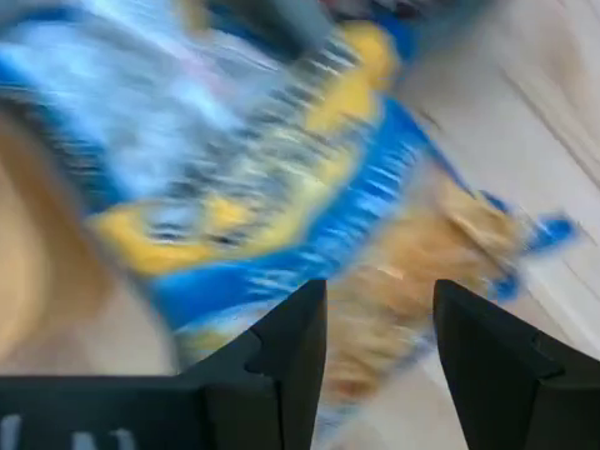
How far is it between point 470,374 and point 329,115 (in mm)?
99

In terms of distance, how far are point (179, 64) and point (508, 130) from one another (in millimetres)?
190

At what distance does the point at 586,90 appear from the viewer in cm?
23.6

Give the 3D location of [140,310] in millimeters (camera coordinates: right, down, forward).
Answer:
(-88, 48, 239)

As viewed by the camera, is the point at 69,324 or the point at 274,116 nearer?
the point at 274,116

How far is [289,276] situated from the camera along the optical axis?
0.141 meters

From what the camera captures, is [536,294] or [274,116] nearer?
[274,116]

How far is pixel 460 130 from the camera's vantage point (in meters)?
0.240

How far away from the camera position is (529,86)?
0.785ft

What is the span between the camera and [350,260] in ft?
0.460

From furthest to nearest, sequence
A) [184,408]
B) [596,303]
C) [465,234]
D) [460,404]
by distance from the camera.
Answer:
1. [596,303]
2. [465,234]
3. [460,404]
4. [184,408]

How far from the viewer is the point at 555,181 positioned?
231 millimetres

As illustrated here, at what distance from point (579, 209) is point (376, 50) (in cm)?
17.0

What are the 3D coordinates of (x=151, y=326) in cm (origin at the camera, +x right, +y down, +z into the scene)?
(-8.2, 5.7, 23.8)

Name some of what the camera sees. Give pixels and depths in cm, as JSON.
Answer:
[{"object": "blurred blue-yellow packet", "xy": [250, 188], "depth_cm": 14.6}]

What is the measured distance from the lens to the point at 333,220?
0.463 ft

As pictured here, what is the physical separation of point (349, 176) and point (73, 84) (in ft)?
0.347

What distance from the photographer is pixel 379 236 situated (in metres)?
0.140
